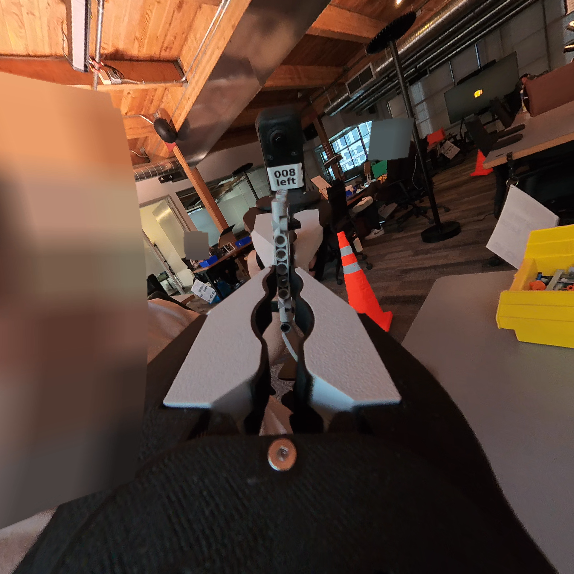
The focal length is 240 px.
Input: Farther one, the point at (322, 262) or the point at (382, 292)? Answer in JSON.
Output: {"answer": "point at (382, 292)"}
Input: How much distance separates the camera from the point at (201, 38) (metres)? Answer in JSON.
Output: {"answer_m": 3.03}
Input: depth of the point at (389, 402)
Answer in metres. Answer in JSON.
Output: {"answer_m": 0.06}
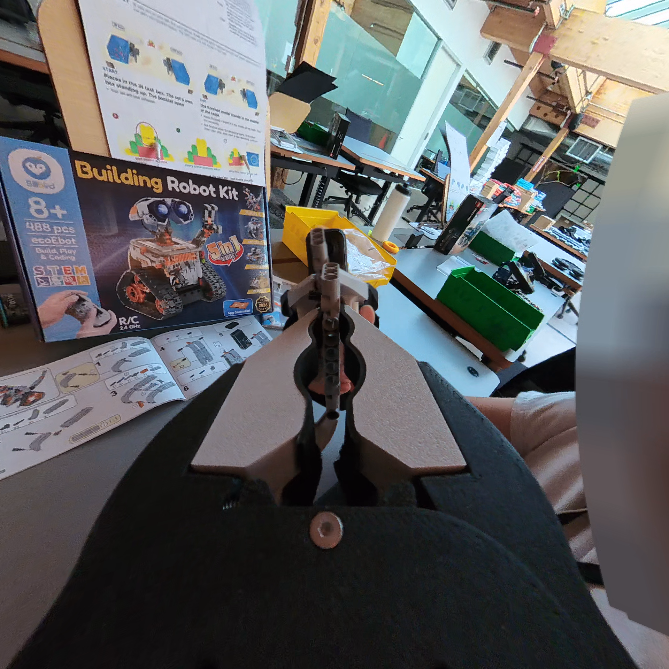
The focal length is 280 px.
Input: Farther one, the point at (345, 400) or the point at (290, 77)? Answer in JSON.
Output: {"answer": "point at (290, 77)"}
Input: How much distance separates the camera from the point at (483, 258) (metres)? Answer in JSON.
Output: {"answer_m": 1.60}
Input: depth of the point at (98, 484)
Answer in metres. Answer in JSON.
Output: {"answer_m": 0.29}
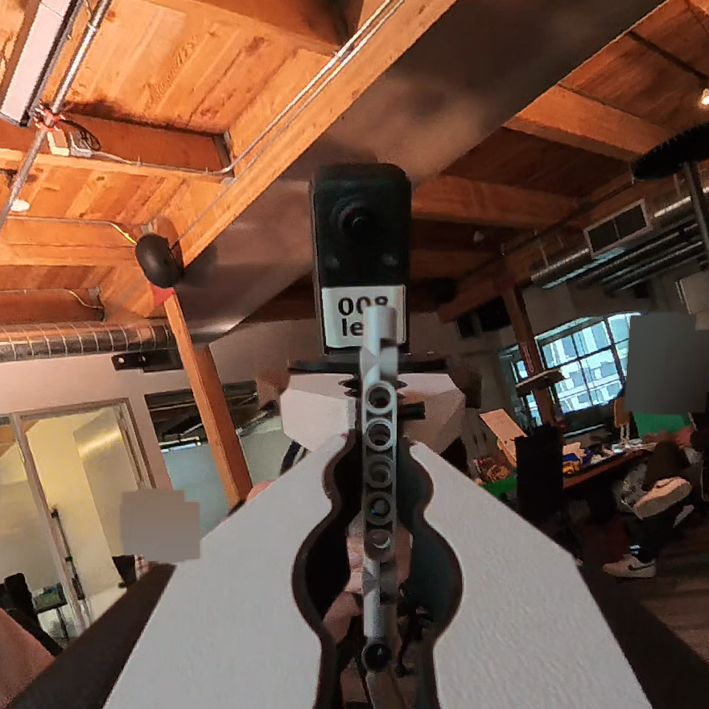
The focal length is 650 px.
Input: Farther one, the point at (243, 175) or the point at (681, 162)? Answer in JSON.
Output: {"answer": "point at (243, 175)"}
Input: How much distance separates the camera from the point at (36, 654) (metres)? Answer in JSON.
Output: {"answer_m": 0.40}
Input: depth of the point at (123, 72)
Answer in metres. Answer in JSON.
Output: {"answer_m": 3.92}
